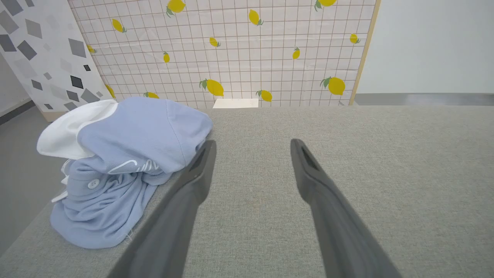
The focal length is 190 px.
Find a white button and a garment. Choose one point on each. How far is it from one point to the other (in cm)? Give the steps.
White button: pixel (91, 185), depth ≈ 20.1 cm
Garment: pixel (129, 141), depth ≈ 21.3 cm
Difference in the image plane ≈ 6.1 cm
Depth difference = 21.3 − 20.1 = 1.2 cm
Distance = √(difference in the image plane² + depth difference²) = √(6.1² + 1.2²) = 6.2 cm
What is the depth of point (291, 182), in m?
0.251
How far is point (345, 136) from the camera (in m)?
0.323
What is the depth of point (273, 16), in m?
0.732
